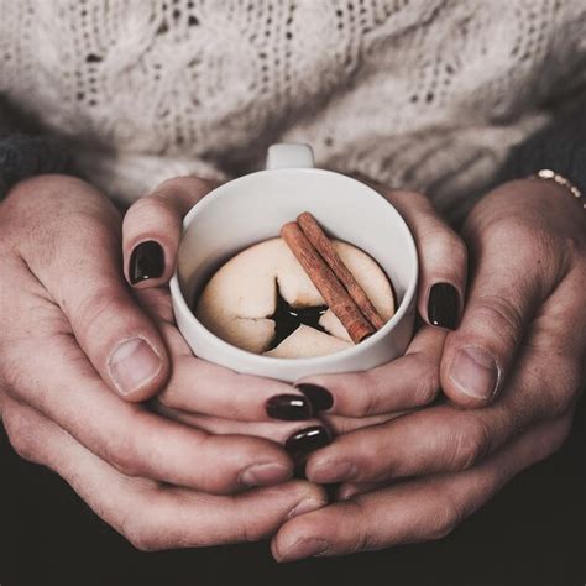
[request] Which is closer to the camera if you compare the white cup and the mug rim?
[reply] the mug rim
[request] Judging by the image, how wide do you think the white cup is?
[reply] 90 mm
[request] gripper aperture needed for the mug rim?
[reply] 87 mm
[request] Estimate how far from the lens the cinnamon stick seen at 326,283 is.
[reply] 448 mm
